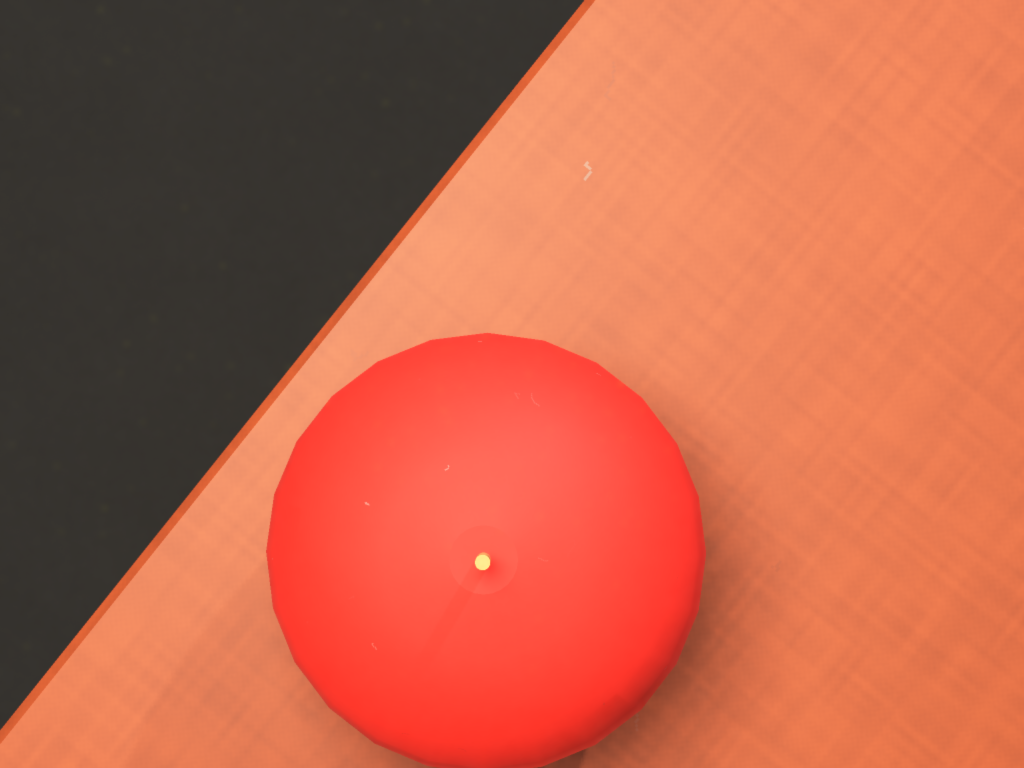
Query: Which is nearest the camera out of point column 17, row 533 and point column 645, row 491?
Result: point column 645, row 491
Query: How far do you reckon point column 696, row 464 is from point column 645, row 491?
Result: 65 mm
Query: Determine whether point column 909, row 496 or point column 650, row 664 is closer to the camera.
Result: point column 650, row 664
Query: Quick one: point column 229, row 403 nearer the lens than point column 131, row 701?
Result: no
